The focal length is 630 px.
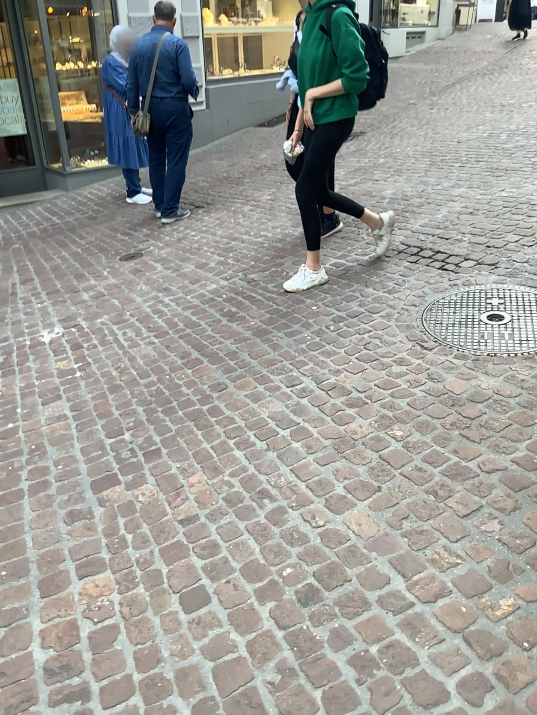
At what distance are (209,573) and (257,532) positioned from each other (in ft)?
0.69

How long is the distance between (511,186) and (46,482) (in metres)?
4.01

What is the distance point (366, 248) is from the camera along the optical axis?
4122mm

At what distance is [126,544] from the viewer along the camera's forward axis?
6.65ft

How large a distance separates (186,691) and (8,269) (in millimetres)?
4055

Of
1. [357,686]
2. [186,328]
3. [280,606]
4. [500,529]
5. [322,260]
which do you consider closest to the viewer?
[357,686]

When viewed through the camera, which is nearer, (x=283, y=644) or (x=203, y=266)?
(x=283, y=644)

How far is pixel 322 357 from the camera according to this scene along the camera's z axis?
2982 millimetres

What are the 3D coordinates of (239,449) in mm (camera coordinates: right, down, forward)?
(-111, 352, 2408)

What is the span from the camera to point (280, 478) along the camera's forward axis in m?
2.23

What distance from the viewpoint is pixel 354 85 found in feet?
10.8

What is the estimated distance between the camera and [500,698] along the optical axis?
4.81 ft

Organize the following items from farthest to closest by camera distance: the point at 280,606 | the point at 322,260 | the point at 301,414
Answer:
1. the point at 322,260
2. the point at 301,414
3. the point at 280,606

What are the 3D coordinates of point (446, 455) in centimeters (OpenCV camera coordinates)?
(63, 35, 225)

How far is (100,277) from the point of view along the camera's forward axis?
14.3ft

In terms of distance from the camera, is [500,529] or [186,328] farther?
[186,328]

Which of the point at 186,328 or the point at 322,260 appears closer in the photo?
the point at 186,328

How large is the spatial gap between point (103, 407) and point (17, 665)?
128 cm

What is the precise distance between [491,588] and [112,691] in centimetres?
103

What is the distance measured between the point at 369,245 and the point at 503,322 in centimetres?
129

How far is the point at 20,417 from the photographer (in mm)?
2827

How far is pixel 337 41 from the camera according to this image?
3190mm

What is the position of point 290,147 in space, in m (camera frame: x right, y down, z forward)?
(0.12, -1.16, 3.50)
